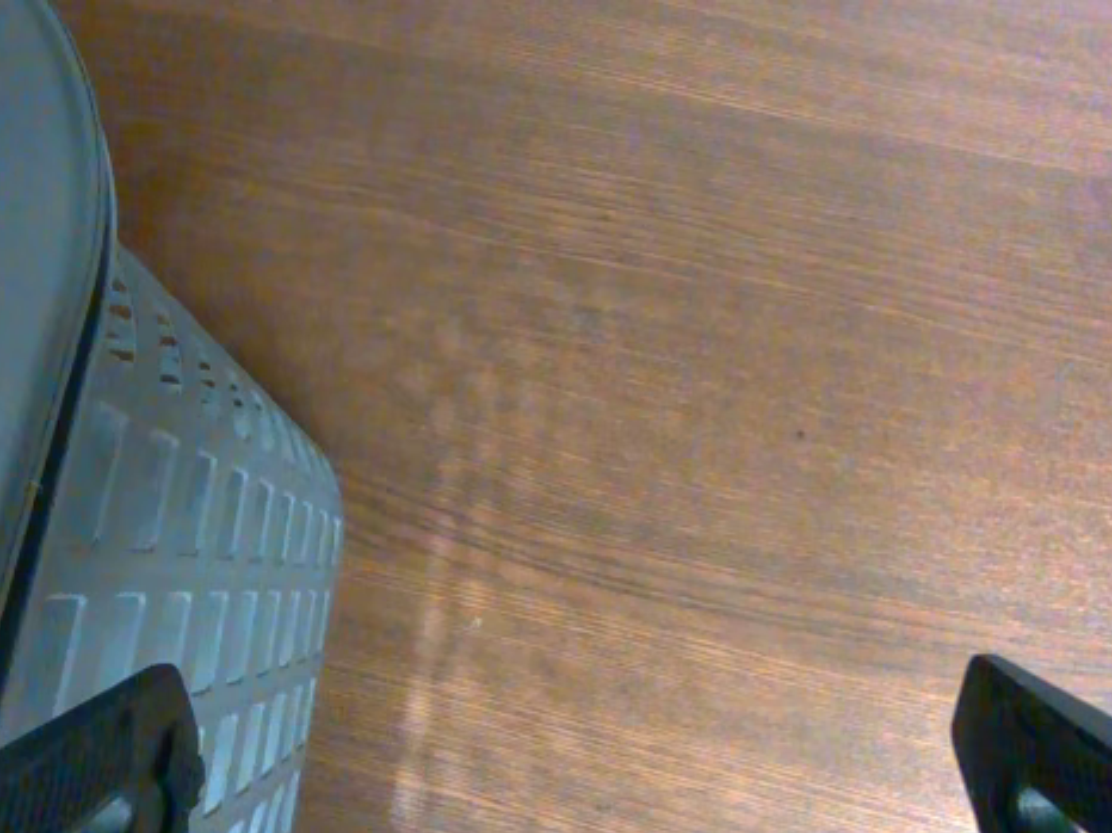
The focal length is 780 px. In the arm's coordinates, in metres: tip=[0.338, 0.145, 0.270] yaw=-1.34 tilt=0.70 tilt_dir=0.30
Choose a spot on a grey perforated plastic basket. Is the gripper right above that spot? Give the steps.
Grey perforated plastic basket: pixel (53, 478)
Where the gripper would land: (610, 644)
Error right in the picture ≈ -0.084 m
Error up in the picture ≈ 0.032 m
Picture right, in the arm's axes = (cos(yaw), sin(yaw)) = (cos(-1.34), sin(-1.34)) = (0.229, -0.973)
Picture up, in the arm's axes = (-sin(yaw), cos(yaw)) = (0.973, 0.229)
Move = error right × picture right + error up × picture up = -0.084 × (0.229, -0.973) + 0.032 × (0.973, 0.229) = (0.012, 0.089) m
New position = tip + move = (0.338, 0.145) + (0.012, 0.089) = (0.350, 0.234) m
Length of the move = √(0.012² + 0.089²) = 0.090 m
Lined up (within 0.02 m)? 0.090 ≥ 0.02, so no
